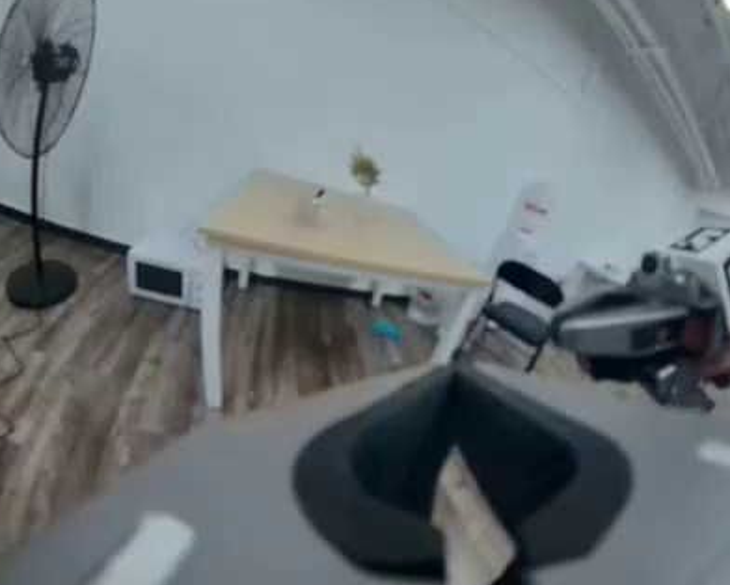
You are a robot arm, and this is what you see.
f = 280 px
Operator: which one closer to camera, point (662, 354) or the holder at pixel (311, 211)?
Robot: point (662, 354)
